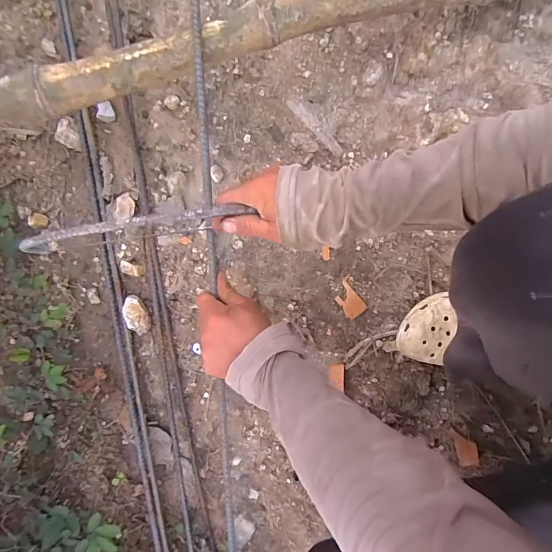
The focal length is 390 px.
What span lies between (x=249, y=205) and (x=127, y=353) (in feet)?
1.168

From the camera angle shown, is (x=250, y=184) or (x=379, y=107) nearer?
(x=250, y=184)

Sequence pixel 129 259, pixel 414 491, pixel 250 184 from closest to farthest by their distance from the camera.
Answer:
pixel 414 491 → pixel 250 184 → pixel 129 259

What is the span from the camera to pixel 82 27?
58.3 cm

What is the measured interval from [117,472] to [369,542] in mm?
465

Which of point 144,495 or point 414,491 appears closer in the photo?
point 414,491

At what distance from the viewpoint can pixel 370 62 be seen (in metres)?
0.582

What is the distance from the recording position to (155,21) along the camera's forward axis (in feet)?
1.920

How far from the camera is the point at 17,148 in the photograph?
571mm

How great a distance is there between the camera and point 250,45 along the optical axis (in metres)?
0.466

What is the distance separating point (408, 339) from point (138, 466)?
0.472 m

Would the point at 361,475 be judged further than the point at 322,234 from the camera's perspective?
No

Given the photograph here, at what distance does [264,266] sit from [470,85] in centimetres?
41.2

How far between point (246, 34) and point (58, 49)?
0.315 m

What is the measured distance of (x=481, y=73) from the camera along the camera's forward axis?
57.7 centimetres

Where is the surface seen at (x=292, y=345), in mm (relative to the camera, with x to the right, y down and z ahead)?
(19, 81, 446)

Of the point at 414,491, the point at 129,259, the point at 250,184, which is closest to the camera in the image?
the point at 414,491

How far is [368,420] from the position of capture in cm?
36.1

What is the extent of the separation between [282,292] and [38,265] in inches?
14.62

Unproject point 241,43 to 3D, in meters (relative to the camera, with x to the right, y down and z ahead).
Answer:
(-0.041, -0.278, 0.461)

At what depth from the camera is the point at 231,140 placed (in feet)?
1.904

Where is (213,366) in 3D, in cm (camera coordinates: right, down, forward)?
(-7.4, 10.8, 46.0)

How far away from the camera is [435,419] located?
0.627 meters
